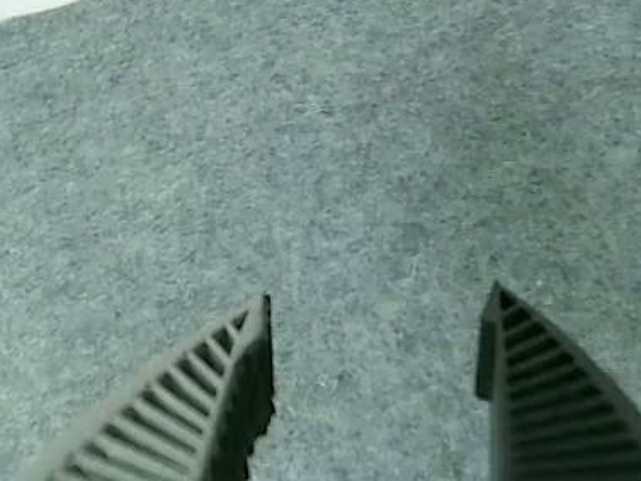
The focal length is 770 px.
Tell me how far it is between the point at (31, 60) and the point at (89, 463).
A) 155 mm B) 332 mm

B

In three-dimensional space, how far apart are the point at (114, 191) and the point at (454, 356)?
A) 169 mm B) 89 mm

A

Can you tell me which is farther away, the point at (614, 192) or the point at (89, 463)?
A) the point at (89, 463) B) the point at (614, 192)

B

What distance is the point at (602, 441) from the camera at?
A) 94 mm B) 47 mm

A

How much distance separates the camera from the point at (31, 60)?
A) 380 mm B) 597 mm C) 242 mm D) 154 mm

A

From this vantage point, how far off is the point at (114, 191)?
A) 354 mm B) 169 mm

A

